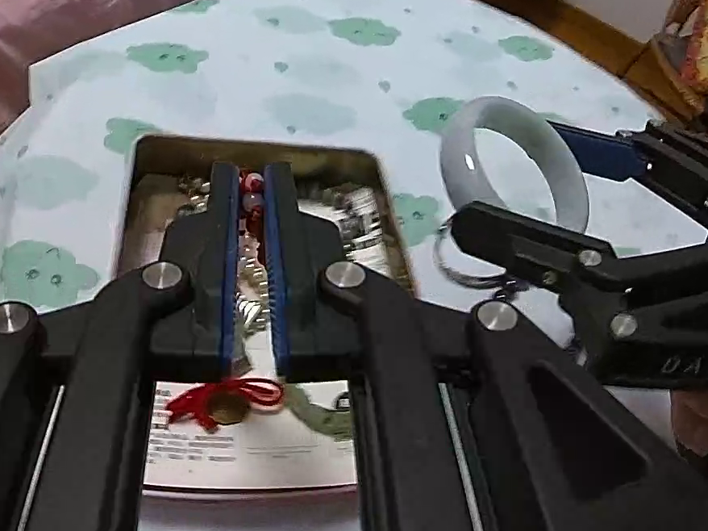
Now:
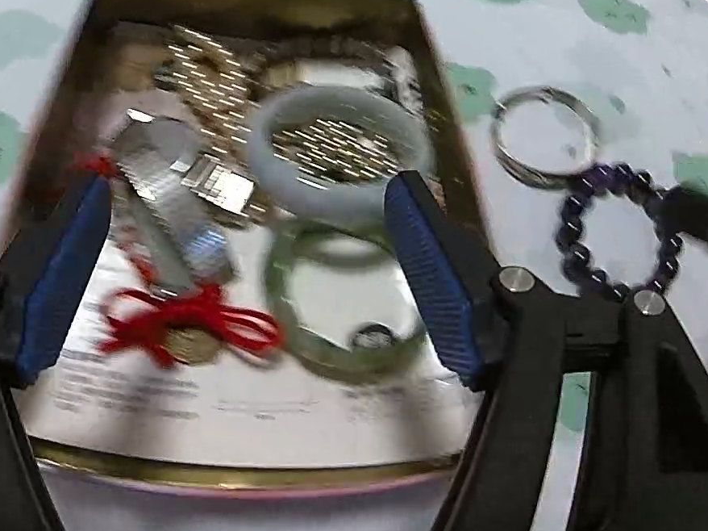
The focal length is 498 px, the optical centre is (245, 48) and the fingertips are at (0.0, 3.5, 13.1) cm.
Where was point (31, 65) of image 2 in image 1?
[77, 208]
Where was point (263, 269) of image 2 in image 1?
[272, 359]
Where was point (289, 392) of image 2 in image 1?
[295, 440]
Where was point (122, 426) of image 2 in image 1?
[184, 469]
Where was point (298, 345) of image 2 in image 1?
[300, 409]
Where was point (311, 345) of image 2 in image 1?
[309, 408]
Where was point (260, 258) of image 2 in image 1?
[269, 351]
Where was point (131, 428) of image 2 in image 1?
[190, 470]
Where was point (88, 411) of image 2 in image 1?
[160, 462]
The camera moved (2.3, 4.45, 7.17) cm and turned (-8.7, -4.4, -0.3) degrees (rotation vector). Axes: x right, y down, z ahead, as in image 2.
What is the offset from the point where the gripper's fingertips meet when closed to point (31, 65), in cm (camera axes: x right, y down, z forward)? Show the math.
Same point in image 1: (77, 208)
Lens distortion: large, but it mostly cancels out here
Corrected for the turn = (77, 208) rotated by (8.7, 4.4, 0.3) degrees = (123, 125)
Parallax in x = 123 - 31 = 92 px
Pixels from centre = 123 - 245 = -122 px
Depth = (focal length * move right - pixels from centre * move ahead) / parallax = (498 * 2.3 - (-122) * 7.17) / 92 = (1145.4 - (-874.74)) / 92 = 2020.14 / 92 = 22.0 cm
Right of the camera: about -10.1 cm
Down from the camera: about 0.8 cm
Offset = (right, down, depth) - fingertips = (-10.1, 0.8, 22.0) - (0.0, 3.5, 13.1) = (-10.1, -2.7, 8.9) cm
Between the fingers? no
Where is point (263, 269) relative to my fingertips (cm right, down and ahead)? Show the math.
Same point in image 1: (272, 359)
Lens distortion: large, but it mostly cancels out here
Corrected for the turn = (272, 359) rotated by (8.7, 4.4, 0.3) degrees = (306, 264)
Parallax in x = 306 - 263 = 43 px
Pixels from centre = 306 - 245 = 61 px
Depth = (focal length * move right - pixels from centre * move ahead) / parallax = (498 * 2.3 - 61 * 7.17) / 43 = (1145.4 - 437.37) / 43 = 708.03 / 43 = 16.5 cm
Right of the camera: about 0.6 cm
Down from the camera: about 7.9 cm
Offset = (right, down, depth) - fingertips = (0.6, 7.9, 16.5) - (0.0, 3.5, 13.1) = (0.6, 4.4, 3.4) cm
Between the fingers? no
